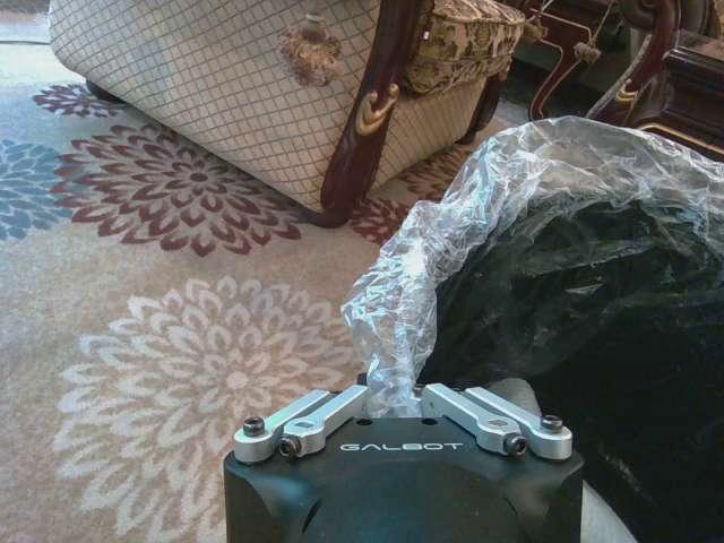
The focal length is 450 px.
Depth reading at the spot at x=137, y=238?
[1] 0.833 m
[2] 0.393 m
1
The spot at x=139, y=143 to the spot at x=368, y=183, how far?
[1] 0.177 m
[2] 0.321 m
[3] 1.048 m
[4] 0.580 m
4
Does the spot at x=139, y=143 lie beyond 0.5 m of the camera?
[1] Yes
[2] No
1
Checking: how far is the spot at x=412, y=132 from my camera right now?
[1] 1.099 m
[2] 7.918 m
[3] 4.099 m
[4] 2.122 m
1
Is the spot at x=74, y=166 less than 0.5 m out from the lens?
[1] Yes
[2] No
2
